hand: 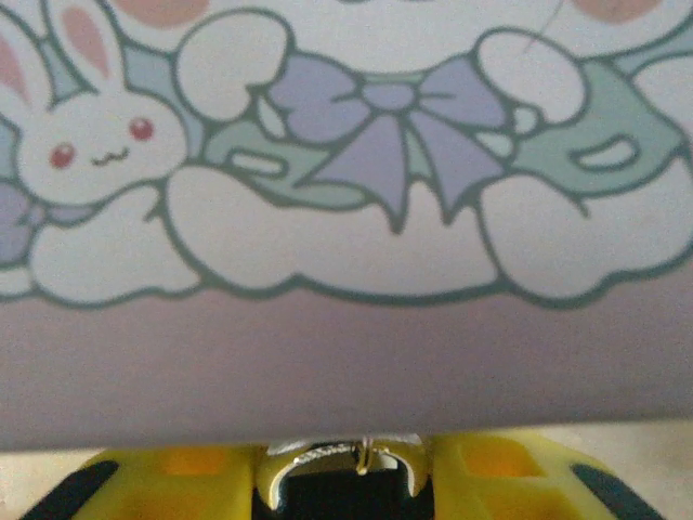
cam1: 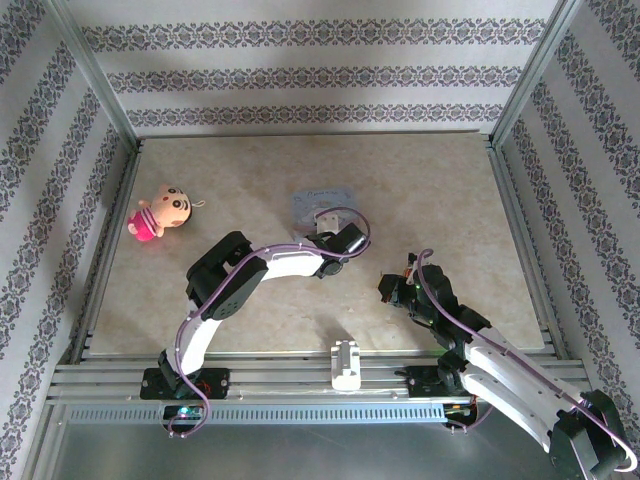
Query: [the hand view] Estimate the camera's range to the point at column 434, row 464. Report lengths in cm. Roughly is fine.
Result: 10
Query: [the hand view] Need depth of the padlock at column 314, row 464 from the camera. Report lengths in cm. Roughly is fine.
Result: 10
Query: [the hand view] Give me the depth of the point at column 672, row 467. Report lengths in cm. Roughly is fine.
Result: 10
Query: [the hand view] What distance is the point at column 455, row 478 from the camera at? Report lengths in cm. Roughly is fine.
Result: 9
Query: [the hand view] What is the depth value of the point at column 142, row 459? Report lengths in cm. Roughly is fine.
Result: 10
